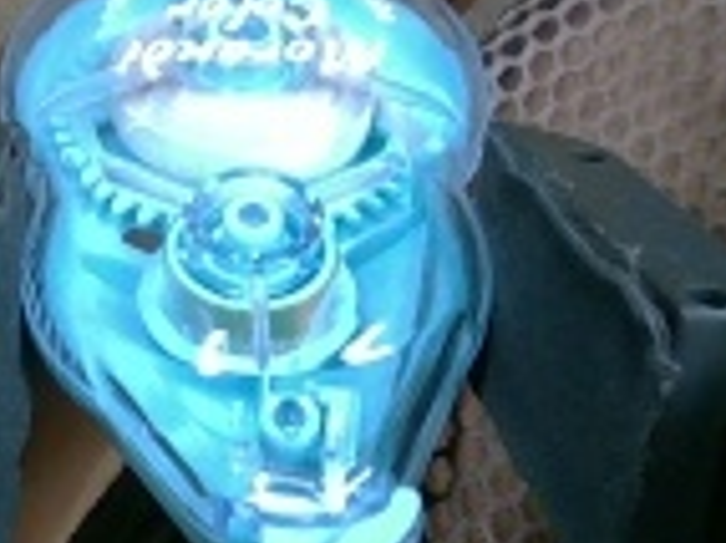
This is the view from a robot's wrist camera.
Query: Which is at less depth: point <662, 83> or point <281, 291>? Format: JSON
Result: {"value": "point <281, 291>"}
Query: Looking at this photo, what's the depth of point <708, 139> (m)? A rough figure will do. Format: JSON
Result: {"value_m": 0.14}
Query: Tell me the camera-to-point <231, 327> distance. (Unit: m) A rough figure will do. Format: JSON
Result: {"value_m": 0.09}
